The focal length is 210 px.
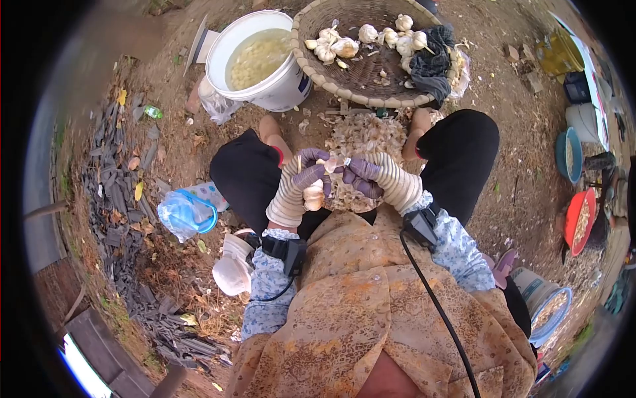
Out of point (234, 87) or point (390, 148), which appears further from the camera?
point (390, 148)

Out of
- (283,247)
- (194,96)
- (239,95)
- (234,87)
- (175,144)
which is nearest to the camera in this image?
(283,247)

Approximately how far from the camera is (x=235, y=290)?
78.0 centimetres

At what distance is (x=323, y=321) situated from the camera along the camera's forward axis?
0.23 metres

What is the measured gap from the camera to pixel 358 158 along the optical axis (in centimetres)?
33.4

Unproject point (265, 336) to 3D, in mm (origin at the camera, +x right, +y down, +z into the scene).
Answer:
(-105, 204, 249)

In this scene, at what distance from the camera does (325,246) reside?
36.7 centimetres

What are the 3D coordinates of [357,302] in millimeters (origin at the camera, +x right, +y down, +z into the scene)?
(31, 128, 238)

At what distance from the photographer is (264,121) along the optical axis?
820 millimetres

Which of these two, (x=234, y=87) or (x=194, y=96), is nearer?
(x=234, y=87)

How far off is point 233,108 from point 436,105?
0.84 m

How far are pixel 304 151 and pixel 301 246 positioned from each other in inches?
6.46

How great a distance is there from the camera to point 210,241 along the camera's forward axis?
1.00 m

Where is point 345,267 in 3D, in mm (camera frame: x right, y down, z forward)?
(18, 105, 316)

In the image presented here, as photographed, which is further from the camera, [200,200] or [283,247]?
[200,200]

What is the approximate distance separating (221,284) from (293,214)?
26.38 inches

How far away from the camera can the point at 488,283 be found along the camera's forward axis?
258mm

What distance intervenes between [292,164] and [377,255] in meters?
0.21

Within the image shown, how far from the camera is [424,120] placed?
76.0 cm

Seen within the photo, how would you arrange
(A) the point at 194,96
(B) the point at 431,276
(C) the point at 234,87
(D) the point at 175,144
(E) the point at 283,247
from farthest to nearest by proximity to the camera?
(D) the point at 175,144 → (A) the point at 194,96 → (C) the point at 234,87 → (E) the point at 283,247 → (B) the point at 431,276

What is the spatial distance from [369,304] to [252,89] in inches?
22.46

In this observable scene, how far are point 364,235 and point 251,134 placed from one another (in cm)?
48.2

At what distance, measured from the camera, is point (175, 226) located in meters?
0.59
